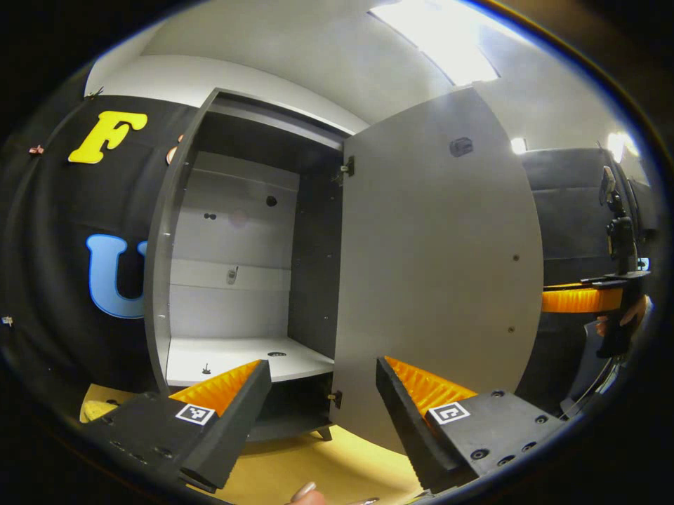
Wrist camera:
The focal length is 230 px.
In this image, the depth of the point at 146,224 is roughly 546 mm.
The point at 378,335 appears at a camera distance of 361 mm.
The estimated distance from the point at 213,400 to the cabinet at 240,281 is 556 mm.
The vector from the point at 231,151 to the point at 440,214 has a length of 609 mm.
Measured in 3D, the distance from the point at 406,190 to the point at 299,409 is 636 mm.
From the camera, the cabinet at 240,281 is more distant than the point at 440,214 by 292 mm.
